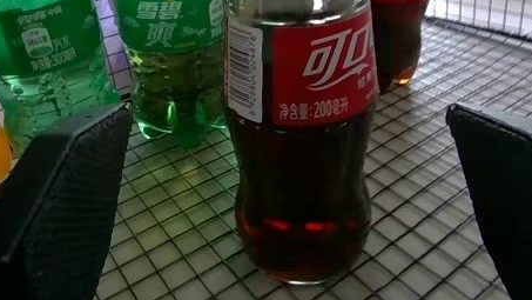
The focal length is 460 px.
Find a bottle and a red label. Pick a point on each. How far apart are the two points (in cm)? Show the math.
Bottle: at (300, 48), depth ~ 13.9 cm
Red label: at (325, 70), depth ~ 14.1 cm
Offset across the image ~ 1.0 cm
Depth offset = 14.1 - 13.9 = 0.2 cm
Straight-line distance = sqrt(offset across the image**2 + depth offset**2) = sqrt(1.0**2 + 0.2**2) = 1.0 cm
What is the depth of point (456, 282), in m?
0.175
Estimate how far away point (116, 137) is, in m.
0.091
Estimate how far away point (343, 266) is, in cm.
17.9
